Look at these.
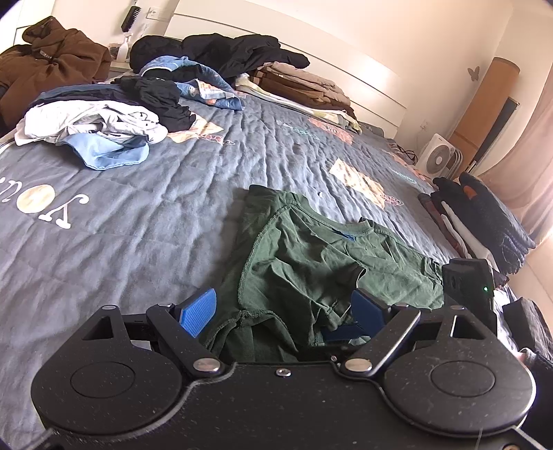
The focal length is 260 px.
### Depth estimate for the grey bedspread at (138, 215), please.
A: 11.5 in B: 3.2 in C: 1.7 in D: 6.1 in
A: 11.5 in

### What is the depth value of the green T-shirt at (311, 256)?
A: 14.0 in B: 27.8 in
A: 14.0 in

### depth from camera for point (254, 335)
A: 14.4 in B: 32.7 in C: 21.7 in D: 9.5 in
D: 9.5 in

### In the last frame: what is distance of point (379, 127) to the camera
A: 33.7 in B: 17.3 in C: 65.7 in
C: 65.7 in

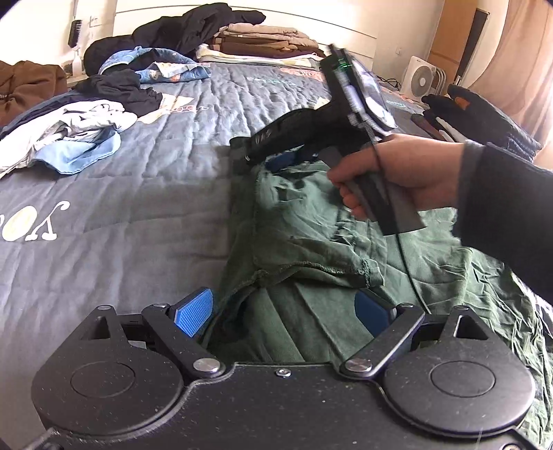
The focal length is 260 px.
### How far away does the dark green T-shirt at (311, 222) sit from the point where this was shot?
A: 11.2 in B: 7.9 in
A: 11.2 in

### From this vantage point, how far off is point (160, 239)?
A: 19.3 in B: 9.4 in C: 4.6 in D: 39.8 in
B: 9.4 in

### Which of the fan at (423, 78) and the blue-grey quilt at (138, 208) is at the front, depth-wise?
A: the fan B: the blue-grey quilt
B: the blue-grey quilt

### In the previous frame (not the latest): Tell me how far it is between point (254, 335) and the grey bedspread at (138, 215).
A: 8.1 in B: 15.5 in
A: 8.1 in

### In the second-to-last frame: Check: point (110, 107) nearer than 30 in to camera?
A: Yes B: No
A: Yes

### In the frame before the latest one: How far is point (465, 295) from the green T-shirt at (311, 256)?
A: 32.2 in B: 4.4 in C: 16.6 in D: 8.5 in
D: 8.5 in

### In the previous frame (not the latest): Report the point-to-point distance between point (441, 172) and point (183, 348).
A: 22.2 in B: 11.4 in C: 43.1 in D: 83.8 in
D: 83.8 in

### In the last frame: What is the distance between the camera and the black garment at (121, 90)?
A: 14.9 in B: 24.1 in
A: 14.9 in

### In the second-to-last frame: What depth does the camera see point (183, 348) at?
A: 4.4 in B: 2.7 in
B: 2.7 in

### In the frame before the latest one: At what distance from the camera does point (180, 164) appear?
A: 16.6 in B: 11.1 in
A: 16.6 in

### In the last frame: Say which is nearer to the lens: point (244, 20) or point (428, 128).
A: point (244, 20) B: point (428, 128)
B: point (428, 128)

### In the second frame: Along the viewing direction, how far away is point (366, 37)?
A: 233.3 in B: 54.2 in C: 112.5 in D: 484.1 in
B: 54.2 in

